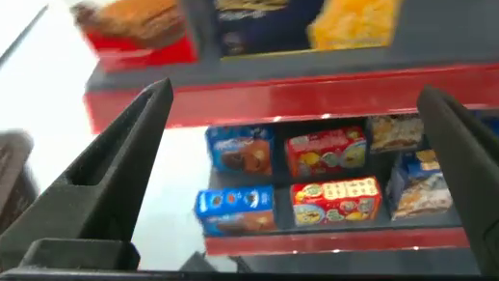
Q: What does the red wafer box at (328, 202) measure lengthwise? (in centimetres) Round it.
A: 16 centimetres
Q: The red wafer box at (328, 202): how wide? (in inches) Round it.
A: 3 inches
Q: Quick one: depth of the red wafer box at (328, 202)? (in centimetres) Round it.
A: 57 centimetres
